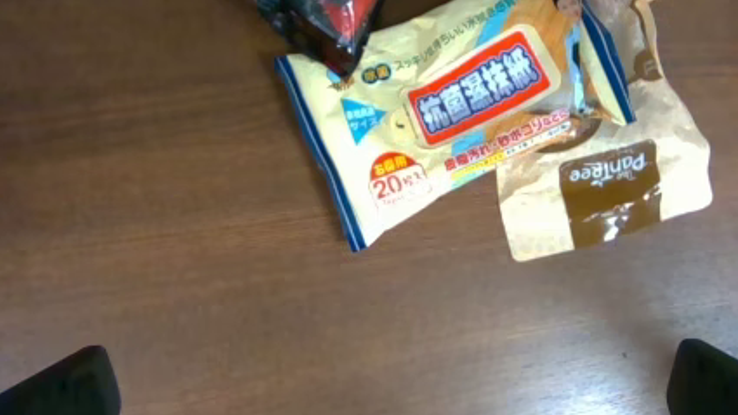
How far apart are the fingertips and the packet at pixel (x=459, y=96)?

27.8 centimeters

